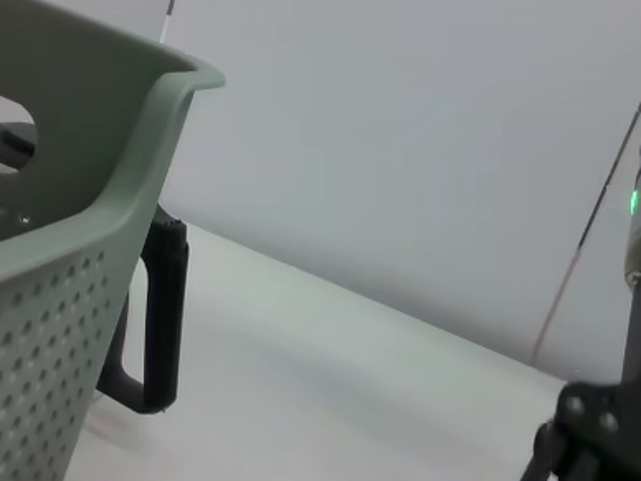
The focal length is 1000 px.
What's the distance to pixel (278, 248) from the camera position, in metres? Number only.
0.85

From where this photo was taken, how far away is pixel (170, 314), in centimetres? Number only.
43

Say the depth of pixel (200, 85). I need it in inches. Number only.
11

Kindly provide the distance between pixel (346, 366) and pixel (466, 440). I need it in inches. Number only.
4

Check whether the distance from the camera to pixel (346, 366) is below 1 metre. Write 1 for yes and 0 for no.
1

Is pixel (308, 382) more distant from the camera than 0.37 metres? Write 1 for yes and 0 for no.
1

